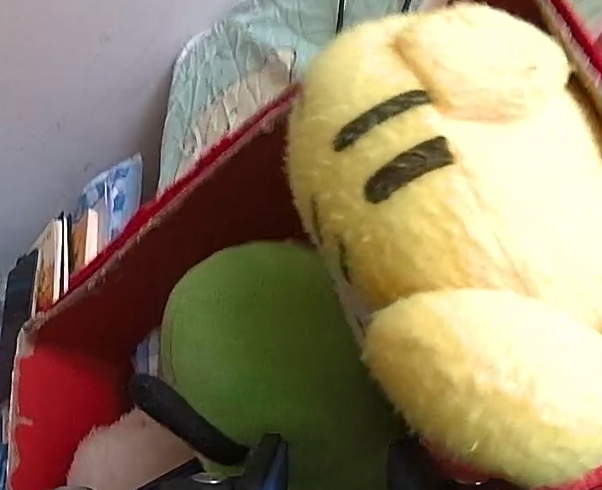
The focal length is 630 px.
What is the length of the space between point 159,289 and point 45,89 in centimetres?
46.8

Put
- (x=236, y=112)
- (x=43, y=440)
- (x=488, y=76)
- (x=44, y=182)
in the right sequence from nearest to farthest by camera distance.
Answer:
(x=488, y=76), (x=43, y=440), (x=236, y=112), (x=44, y=182)

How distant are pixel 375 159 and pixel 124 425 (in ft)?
0.556

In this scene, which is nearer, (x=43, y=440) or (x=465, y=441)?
(x=465, y=441)

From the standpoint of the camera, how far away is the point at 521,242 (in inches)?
3.68

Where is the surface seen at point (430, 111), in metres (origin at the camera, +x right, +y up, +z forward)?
(0.021, 0.022, 0.103)

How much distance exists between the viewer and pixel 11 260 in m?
0.847

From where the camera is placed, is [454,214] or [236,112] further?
[236,112]

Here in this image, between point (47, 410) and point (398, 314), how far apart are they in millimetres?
241

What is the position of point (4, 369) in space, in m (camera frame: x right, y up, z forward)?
(-0.308, -0.123, 0.594)

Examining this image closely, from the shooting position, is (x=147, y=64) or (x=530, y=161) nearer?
(x=530, y=161)

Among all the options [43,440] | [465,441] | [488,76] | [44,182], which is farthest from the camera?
[44,182]

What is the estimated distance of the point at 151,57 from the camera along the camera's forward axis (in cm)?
62.4

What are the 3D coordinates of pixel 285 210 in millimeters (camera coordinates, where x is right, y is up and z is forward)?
(-6, 13, 237)

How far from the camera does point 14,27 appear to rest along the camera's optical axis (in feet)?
1.869

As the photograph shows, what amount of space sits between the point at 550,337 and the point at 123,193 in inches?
22.72

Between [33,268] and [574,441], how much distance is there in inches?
24.36

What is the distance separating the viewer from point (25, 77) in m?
0.620

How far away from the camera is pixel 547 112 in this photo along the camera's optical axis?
107mm

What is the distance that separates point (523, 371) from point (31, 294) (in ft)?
1.954

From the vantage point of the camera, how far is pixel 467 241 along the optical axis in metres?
0.094

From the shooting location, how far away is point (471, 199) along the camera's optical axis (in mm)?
96

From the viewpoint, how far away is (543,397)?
0.264 feet
